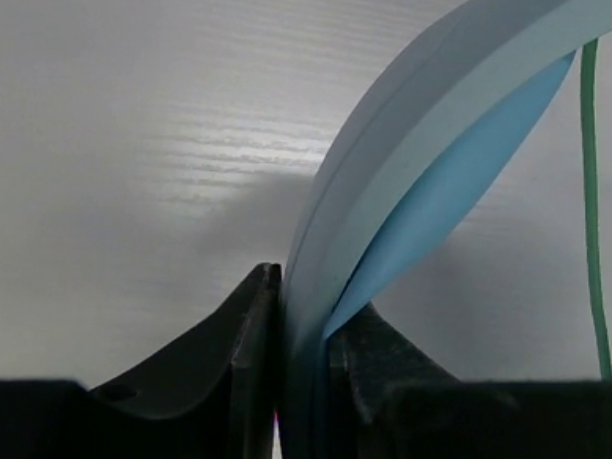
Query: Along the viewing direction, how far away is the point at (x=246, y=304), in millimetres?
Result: 116 mm
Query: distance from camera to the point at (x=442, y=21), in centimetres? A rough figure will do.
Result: 11 cm
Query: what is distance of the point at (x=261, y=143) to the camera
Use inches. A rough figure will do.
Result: 9 in
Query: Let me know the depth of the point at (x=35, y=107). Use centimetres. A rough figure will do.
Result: 22 cm
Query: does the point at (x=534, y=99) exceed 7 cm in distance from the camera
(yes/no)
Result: Yes
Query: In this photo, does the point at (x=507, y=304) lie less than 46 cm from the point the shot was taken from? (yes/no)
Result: Yes
